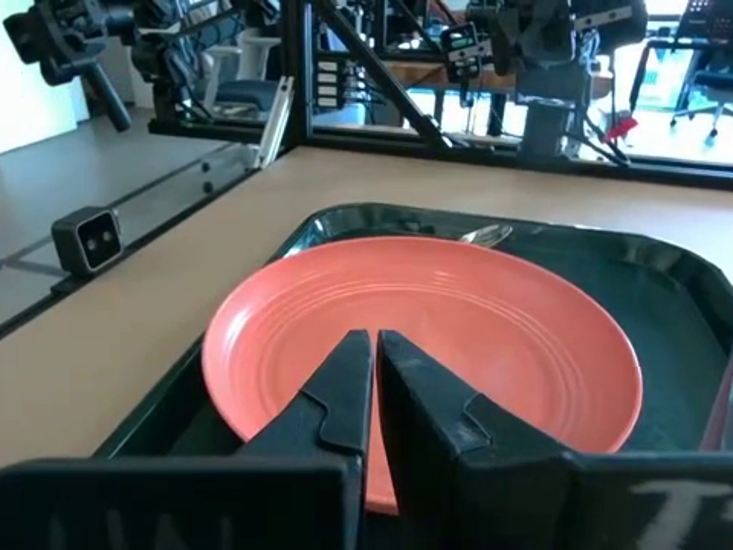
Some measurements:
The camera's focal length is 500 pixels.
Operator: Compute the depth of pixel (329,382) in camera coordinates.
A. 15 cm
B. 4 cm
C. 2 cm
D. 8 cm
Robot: D.
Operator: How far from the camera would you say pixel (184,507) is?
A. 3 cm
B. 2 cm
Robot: A.
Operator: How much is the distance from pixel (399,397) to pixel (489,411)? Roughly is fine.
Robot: 2 cm
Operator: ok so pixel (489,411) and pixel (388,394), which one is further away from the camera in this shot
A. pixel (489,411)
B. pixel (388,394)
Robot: B.
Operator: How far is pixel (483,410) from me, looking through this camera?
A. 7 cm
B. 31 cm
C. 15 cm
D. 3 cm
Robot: A.
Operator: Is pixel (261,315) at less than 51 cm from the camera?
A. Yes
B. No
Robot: A.
